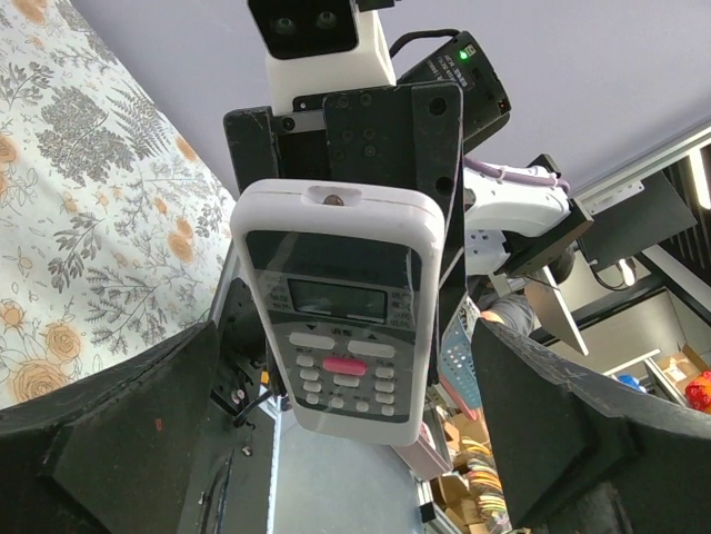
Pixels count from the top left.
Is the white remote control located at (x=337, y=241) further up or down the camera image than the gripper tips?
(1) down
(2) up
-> (2) up
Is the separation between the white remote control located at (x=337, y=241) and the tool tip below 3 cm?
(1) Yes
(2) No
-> (2) No
